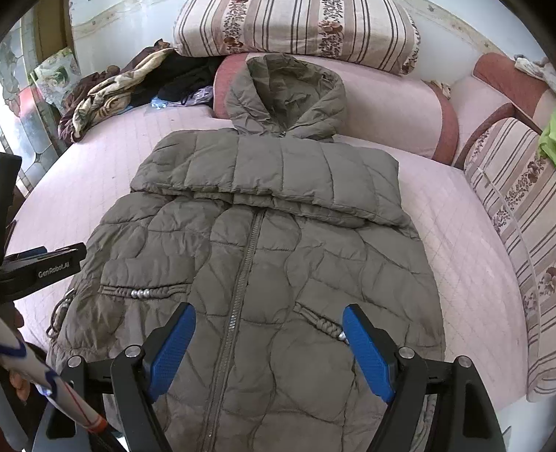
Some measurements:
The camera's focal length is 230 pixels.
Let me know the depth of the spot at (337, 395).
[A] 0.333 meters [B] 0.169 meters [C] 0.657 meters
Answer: B
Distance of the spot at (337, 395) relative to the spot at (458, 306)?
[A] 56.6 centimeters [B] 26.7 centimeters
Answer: B
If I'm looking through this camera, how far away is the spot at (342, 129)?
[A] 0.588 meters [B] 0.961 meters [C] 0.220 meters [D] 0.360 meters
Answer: A
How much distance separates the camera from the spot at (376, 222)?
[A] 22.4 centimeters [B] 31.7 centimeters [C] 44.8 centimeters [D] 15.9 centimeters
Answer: B
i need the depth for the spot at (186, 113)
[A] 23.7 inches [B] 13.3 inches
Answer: A
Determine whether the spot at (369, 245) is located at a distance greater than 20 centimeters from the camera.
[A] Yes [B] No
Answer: A
